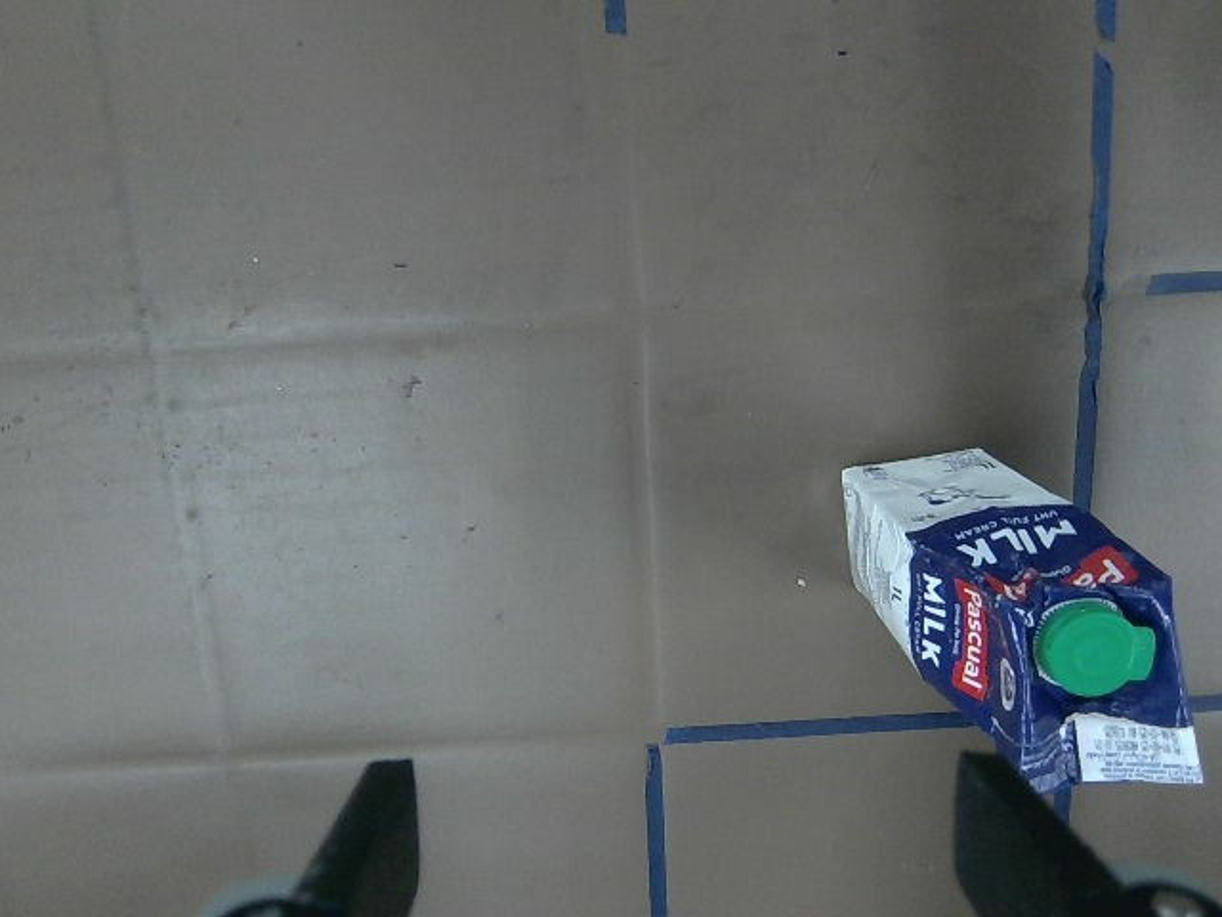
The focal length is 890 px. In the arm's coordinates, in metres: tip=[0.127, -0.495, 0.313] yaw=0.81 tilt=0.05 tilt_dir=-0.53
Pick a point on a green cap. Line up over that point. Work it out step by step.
Green cap: at (1089, 650)
Where the gripper would land: (635, 482)
Offset right in the picture ≈ 0.144 m
Offset up in the picture ≈ -0.028 m
Picture right, in the arm's axes = (cos(yaw), sin(yaw)) = (cos(0.81), sin(0.81)) = (0.689, 0.724)
Picture up, in the arm's axes = (-sin(yaw), cos(yaw)) = (-0.724, 0.689)
Move = offset right × picture right + offset up × picture up = 0.144 × (0.689, 0.724) + (-0.028) × (-0.724, 0.689) = (0.119, 0.085) m
Goal = tip + move = (0.127, -0.495) + (0.119, 0.085) = (0.246, -0.410) m
Distance to move = √(0.119² + 0.085²) = 0.146 m
Lined up before moving (within 0.02 m)? 0.146 ≥ 0.02, so no
